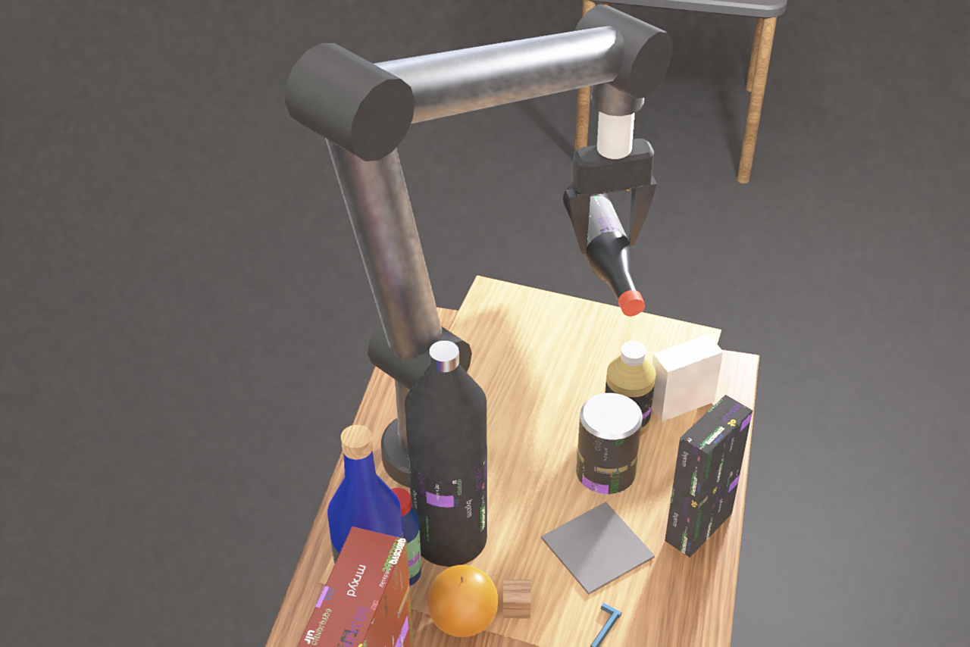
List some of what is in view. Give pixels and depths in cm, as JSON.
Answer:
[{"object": "can", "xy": [608, 443], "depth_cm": 156.2}, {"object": "hex key", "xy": [607, 625], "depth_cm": 148.7}]

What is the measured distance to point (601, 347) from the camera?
5.960 feet

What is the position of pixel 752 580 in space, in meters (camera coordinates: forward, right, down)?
(2.274, 0.456, 0.439)

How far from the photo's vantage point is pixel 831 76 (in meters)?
3.388

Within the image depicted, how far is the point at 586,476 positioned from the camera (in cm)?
162.1

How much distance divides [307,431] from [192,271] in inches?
21.33

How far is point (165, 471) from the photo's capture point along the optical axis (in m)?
2.452

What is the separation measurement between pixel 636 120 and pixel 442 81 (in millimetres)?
2022

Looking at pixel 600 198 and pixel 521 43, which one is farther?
pixel 600 198

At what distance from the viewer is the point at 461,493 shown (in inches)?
57.72

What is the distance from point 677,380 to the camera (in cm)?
167.4

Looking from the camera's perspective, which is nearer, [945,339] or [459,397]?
[459,397]

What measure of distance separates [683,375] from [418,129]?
5.555ft

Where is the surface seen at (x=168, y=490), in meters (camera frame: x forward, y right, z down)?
(2.420, -0.574, 0.303)

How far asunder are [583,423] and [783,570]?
2.871 ft

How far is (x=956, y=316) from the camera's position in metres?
2.747

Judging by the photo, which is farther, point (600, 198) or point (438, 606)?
point (600, 198)

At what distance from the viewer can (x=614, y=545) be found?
1570 millimetres
